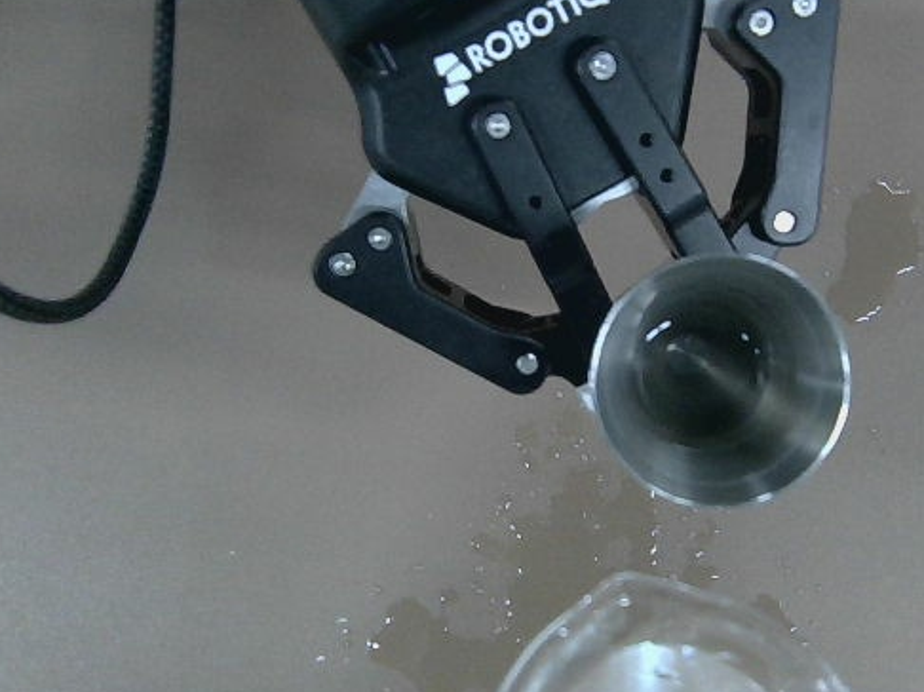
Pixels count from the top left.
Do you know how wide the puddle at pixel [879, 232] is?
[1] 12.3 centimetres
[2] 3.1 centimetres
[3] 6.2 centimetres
[2]
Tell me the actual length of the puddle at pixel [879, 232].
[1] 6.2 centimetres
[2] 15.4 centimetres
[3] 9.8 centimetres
[1]
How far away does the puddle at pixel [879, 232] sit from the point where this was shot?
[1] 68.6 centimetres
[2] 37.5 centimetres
[2]
